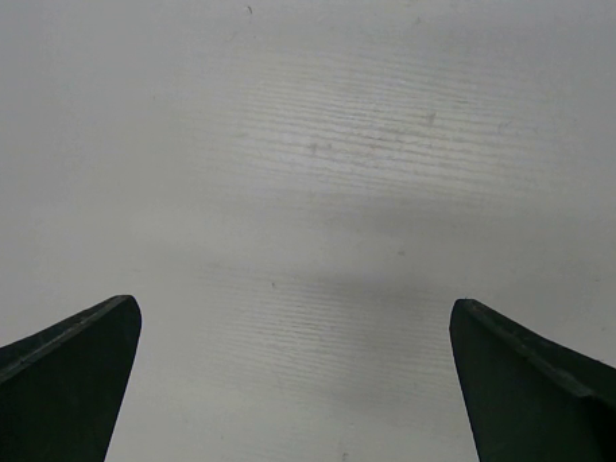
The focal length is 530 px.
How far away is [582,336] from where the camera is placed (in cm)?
27.4

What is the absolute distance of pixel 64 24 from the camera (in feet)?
1.025

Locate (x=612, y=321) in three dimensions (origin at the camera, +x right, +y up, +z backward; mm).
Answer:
(160, -47, -271)

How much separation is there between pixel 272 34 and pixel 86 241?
165mm

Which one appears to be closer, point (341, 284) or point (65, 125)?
point (341, 284)

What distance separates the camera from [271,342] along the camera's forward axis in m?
0.305

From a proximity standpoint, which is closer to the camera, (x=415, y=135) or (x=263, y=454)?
(x=415, y=135)

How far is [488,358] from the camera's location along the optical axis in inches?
4.59

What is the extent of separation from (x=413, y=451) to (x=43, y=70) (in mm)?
312

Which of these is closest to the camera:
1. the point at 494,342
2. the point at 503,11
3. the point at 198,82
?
the point at 494,342

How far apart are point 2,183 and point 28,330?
9.4cm

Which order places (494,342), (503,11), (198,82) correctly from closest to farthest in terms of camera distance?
(494,342) < (503,11) < (198,82)

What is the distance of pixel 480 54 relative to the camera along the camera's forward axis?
273mm

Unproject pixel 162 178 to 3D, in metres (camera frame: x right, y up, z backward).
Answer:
(-0.085, 0.030, -0.309)

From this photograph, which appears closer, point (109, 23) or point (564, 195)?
point (564, 195)

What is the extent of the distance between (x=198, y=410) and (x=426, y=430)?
5.33 inches

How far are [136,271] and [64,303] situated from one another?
2.15 inches

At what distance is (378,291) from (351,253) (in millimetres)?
26

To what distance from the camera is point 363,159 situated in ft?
0.944

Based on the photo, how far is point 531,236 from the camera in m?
0.275

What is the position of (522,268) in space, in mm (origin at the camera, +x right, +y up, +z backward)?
(114, -20, -277)

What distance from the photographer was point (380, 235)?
0.289 metres

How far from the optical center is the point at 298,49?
0.289 meters
